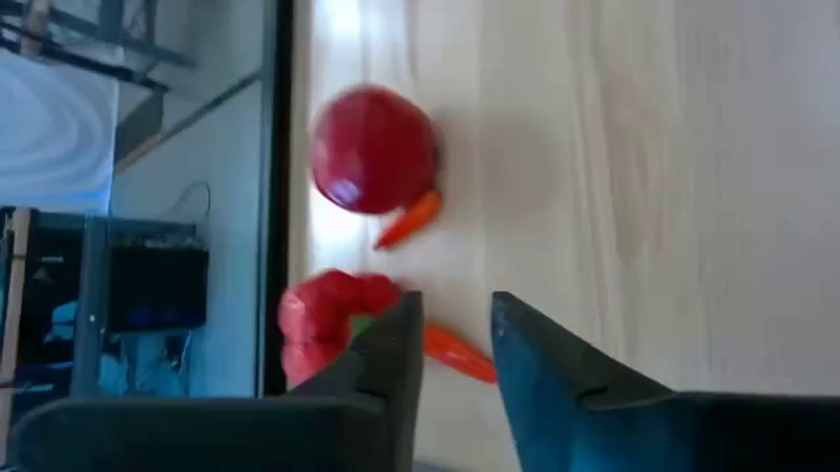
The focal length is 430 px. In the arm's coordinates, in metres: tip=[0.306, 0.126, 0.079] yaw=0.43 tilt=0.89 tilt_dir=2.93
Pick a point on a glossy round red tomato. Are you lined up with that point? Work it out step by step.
Glossy round red tomato: at (374, 148)
Where the gripper would land if it went straight down: (600, 308)
Gap right in the picture ≈ -0.082 m
Gap up in the picture ≈ 0.074 m
Picture right, in the arm's axes = (cos(yaw), sin(yaw)) = (cos(0.43), sin(0.43)) = (0.909, 0.417)
Picture up, in the arm's axes = (-sin(yaw), cos(yaw)) = (-0.417, 0.909)
Move = gap right · picture right + gap up · picture up = -0.082 · (0.909, 0.417) + 0.074 · (-0.417, 0.909) = (-0.105, 0.033) m
Goal = tip + move = (0.306, 0.126) + (-0.105, 0.033) = (0.201, 0.159) m
Length of the move = √((-0.105)² + 0.033²) = 0.110 m
Lined up (within 0.02 m)? 0.110 ≥ 0.02, so no
